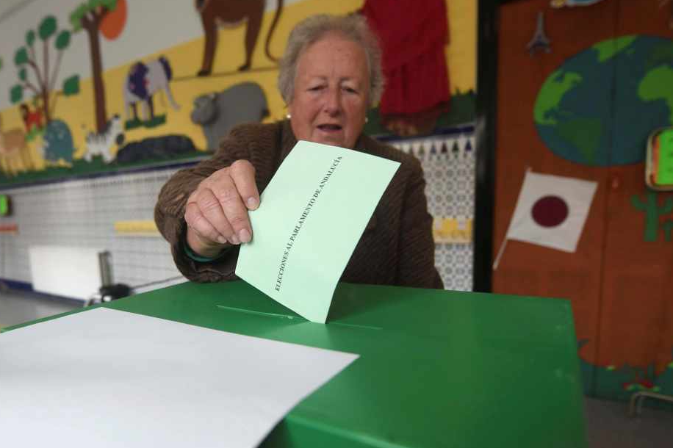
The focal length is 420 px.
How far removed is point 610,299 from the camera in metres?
2.12

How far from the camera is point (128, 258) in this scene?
3460mm

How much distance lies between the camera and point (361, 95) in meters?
1.19

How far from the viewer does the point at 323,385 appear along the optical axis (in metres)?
0.28

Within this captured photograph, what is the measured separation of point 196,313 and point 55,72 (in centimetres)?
437

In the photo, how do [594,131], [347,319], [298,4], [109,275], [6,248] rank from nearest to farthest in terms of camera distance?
[347,319]
[594,131]
[298,4]
[109,275]
[6,248]

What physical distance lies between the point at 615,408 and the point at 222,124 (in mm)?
2651

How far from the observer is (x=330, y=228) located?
1.44ft

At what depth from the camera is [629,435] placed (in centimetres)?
185

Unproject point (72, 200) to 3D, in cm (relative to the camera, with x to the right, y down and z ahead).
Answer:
(-258, -23, 378)

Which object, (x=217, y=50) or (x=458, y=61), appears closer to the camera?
(x=458, y=61)

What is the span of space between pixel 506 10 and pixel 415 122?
60cm

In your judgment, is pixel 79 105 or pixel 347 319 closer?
pixel 347 319

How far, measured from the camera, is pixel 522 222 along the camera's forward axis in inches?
86.8

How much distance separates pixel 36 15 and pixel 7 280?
9.98ft

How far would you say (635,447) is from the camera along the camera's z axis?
5.78 feet

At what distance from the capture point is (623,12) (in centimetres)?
206

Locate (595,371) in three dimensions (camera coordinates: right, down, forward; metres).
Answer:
(1.19, 0.71, 2.15)

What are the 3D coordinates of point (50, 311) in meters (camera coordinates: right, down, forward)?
(-2.75, 0.83, 3.59)

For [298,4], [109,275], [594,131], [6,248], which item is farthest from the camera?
[6,248]

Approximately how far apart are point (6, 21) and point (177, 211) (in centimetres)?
524

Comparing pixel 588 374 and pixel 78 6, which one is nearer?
pixel 588 374

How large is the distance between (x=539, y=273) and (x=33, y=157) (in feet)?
15.1
